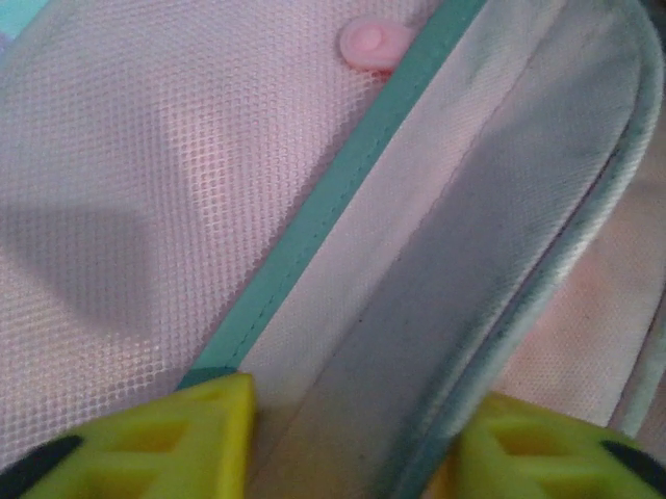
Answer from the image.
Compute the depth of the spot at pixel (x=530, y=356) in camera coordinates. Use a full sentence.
The camera sees the spot at pixel (x=530, y=356) at a depth of 10.1cm.
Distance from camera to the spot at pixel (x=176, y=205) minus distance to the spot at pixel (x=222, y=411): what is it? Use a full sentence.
From the viewpoint, the spot at pixel (x=176, y=205) is farther than the spot at pixel (x=222, y=411) by approximately 2.0cm.
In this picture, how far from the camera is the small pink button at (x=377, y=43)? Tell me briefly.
The small pink button at (x=377, y=43) sits 10.0cm from the camera.
